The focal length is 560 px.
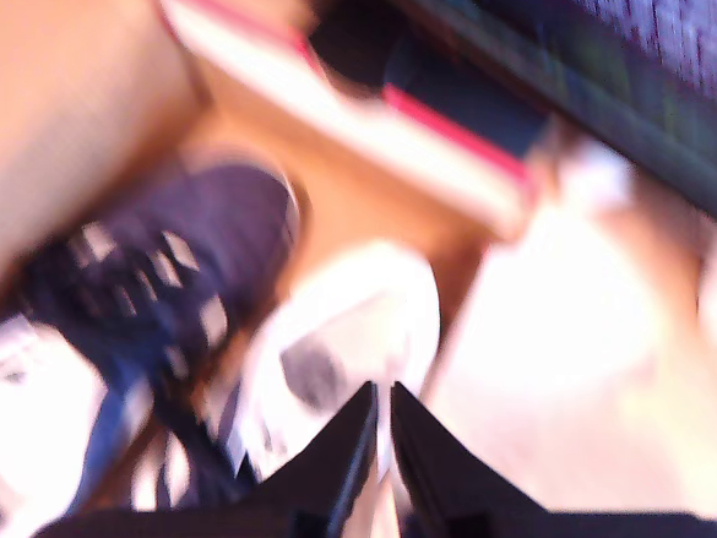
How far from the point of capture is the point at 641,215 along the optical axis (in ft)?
1.282

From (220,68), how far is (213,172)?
0.175ft

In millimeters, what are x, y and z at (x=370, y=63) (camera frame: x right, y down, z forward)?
(6, -96, 261)

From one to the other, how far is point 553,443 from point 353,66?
25.1 cm

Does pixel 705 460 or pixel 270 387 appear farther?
pixel 705 460

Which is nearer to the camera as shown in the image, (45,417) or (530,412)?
(45,417)

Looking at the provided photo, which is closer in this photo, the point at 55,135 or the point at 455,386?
the point at 55,135

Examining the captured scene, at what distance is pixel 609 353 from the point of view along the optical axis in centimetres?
36.2

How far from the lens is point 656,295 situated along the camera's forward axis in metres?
0.377

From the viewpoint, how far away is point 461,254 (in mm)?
360

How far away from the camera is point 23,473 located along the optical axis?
0.225 meters

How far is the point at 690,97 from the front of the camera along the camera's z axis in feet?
0.726

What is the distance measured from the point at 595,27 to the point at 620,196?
0.197 m

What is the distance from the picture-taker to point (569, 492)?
338 mm

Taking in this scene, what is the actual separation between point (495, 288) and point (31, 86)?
0.273 meters

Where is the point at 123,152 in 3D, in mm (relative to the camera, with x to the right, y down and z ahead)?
(-125, -62, 303)

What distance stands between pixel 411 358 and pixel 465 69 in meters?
0.142

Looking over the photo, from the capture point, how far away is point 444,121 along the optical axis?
0.825 ft

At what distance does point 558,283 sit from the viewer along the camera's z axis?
36.9 cm

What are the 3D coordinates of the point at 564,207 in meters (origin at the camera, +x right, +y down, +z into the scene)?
(0.142, -0.042, 0.384)

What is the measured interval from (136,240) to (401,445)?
21.1 cm
